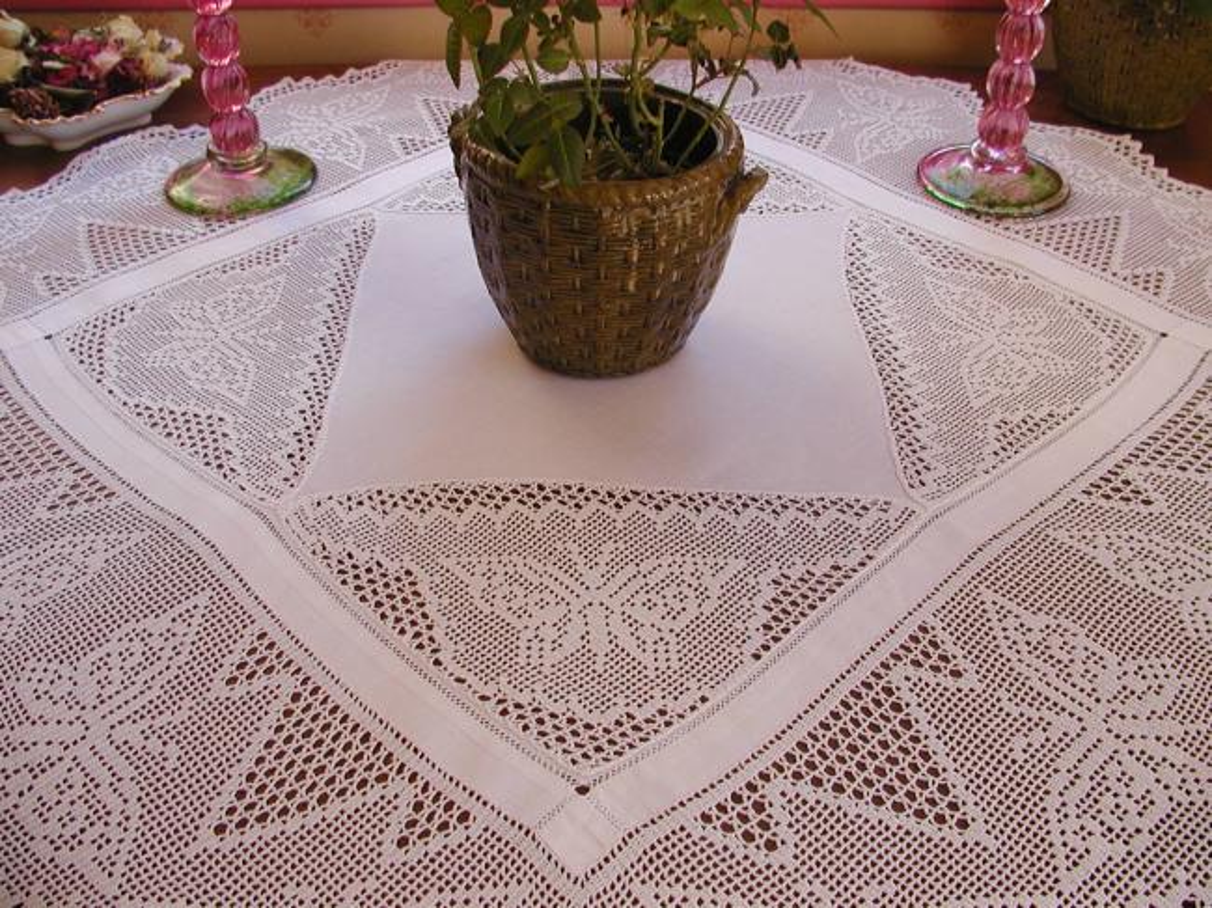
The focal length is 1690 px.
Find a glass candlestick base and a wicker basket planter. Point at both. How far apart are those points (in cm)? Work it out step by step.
Glass candlestick base: pixel (241, 181), depth: about 131.3 cm
Wicker basket planter: pixel (605, 252), depth: about 99.6 cm
Difference across the image: about 29.7 cm
Depth difference = 131.3 - 99.6 = 31.7 cm
Total distance = sqrt(difference across the image^2 + depth difference^2) = sqrt(29.7^2 + 31.7^2) = 43.4 cm
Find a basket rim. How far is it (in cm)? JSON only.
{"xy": [618, 187], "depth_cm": 97.3}
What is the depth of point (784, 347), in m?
1.120
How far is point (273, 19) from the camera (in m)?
1.564
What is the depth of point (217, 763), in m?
0.862
